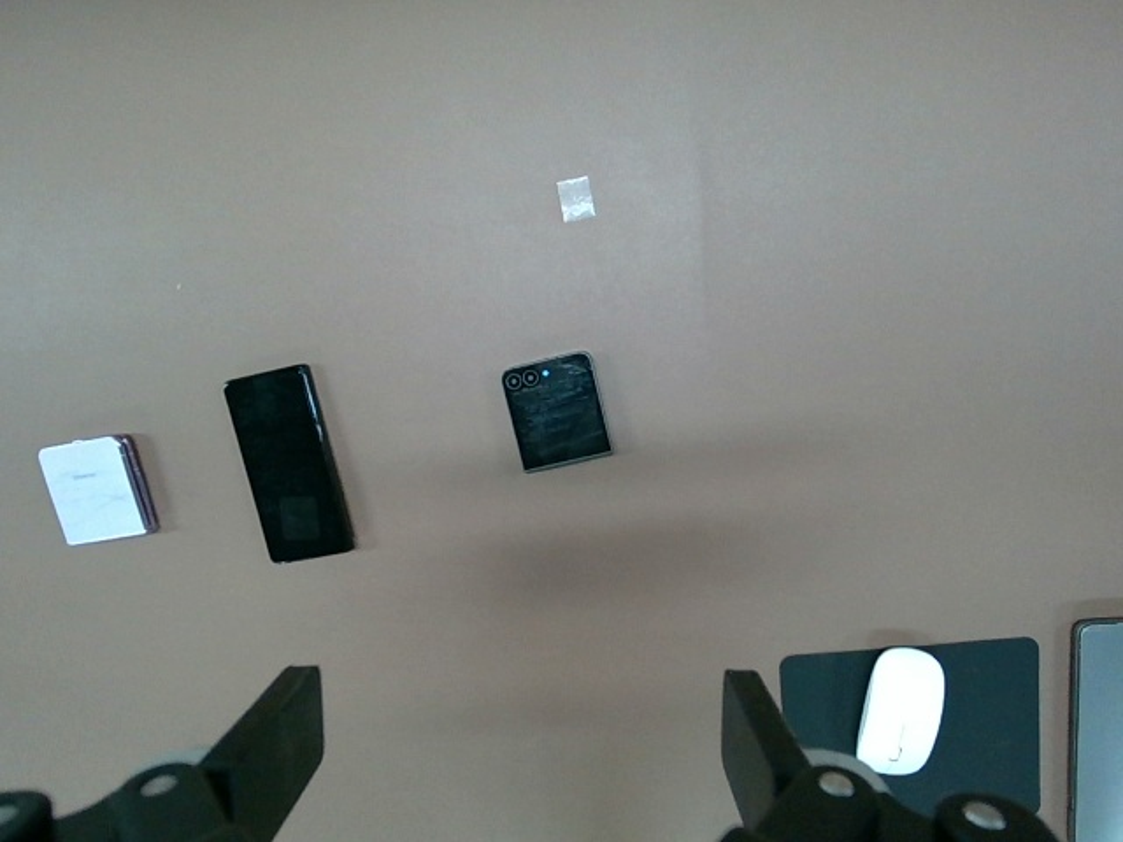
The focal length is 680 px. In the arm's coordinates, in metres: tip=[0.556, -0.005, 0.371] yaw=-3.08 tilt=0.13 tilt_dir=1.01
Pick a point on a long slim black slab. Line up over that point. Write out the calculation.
Long slim black slab: at (290, 460)
Going straight down, the gripper lands at: (590, 414)
Offset right in the picture ≈ -0.246 m
Offset up in the picture ≈ -0.035 m
Picture right, in the arm's axes = (cos(yaw), sin(yaw)) = (cos(-3.08), sin(-3.08)) = (-0.998, -0.062)
Picture up, in the arm's axes = (-sin(yaw), cos(yaw)) = (0.062, -0.998)
Move = offset right × picture right + offset up × picture up = -0.246 × (-0.998, -0.062) + (-0.035) × (0.062, -0.998) = (0.243, 0.050) m
New position = tip + move = (0.556, -0.005) + (0.243, 0.050) = (0.799, 0.045) m
Length of the move = √(0.243² + 0.050²) = 0.248 m
Lined up already (within 0.02 m)? 0.248 ≥ 0.02, so no
